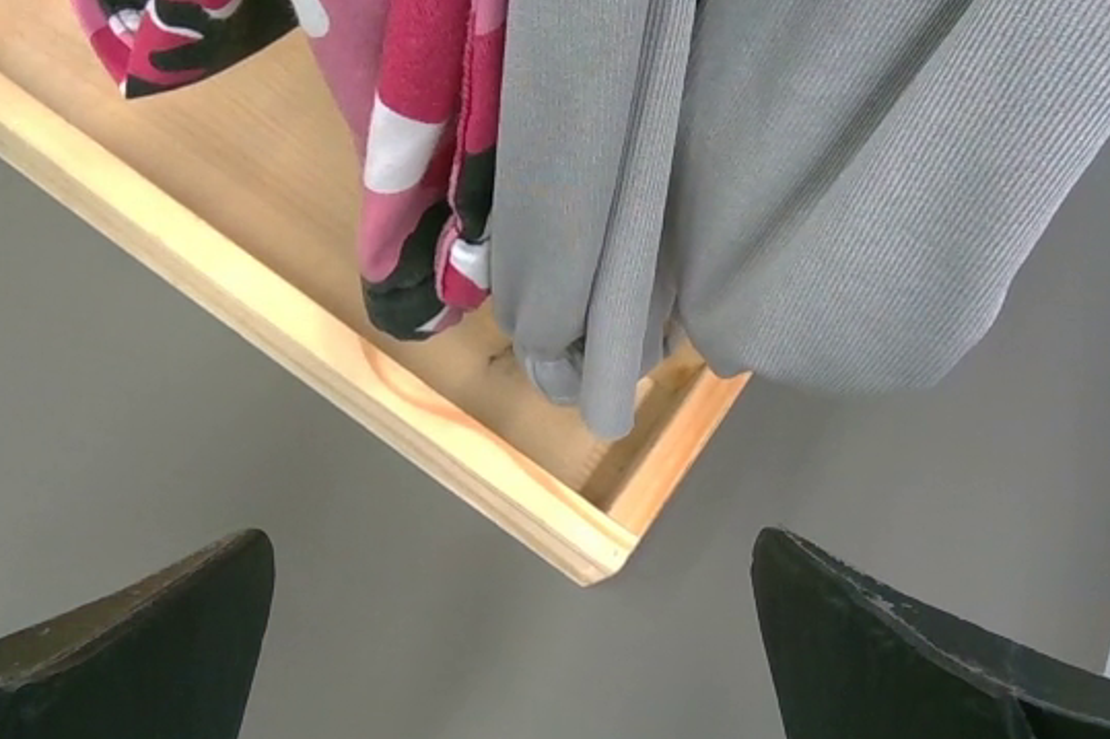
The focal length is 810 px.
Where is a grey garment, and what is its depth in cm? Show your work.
Position in the image: (898, 106)
Edges: (497, 188), (1069, 188)
Size in the image = 1069 - 497 = 572 px
Actual size ≈ 9.2 cm
Depth = focal length · actual size / size in the image = 810 · 9.2 / 572 = 13.0 cm
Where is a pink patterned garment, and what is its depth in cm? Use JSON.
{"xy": [400, 19], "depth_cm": 12.9}
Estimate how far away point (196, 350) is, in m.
0.338
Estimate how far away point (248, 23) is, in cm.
19.5
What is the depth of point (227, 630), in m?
0.128
